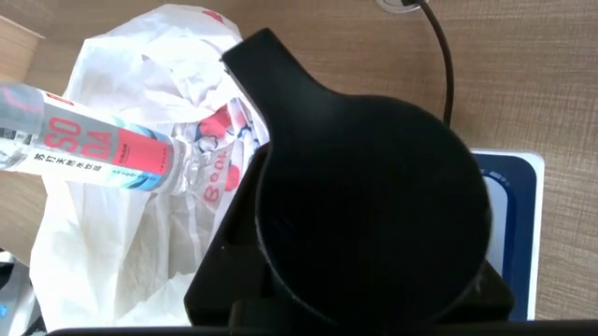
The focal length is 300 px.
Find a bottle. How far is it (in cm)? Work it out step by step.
Position in the image: (84, 140)
Opposite edges: (79, 181), (91, 110)
Size in the image = sqrt((91 - 79)^2 + (181 - 110)^2) = 72 px
Actual size ≈ 5.3 cm
Depth = focal length * actual size / size in the image = 300 * 5.3 / 72 = 22.1 cm
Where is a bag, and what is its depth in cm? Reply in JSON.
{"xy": [103, 252], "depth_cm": 31.5}
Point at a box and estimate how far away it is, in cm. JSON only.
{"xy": [513, 215], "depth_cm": 14.7}
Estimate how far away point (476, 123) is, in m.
0.222
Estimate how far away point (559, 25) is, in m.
0.220
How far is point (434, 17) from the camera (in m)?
0.249
